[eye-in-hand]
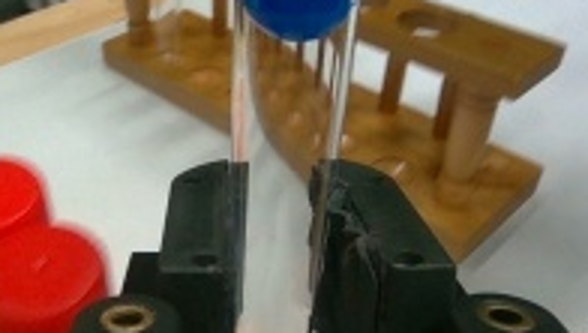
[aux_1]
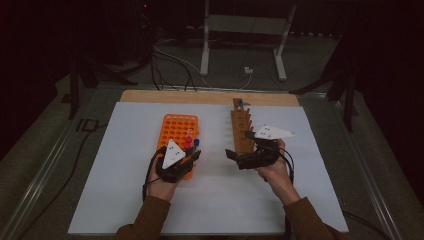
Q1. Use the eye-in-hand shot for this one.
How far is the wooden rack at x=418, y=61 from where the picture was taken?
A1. Around 24.2 cm.

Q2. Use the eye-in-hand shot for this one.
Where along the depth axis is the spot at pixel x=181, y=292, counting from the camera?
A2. Around 7.5 cm.

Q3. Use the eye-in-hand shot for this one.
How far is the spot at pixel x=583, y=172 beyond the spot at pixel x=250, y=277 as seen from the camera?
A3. Around 24.6 cm.

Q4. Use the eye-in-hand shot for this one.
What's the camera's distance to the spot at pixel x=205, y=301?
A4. Around 7.6 cm.

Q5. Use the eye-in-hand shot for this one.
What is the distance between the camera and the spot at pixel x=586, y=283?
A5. Around 26.7 cm.

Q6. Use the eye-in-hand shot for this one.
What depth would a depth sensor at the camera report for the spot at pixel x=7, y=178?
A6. Around 11.2 cm.

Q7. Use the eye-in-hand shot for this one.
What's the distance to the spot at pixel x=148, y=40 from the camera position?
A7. Around 37.7 cm.

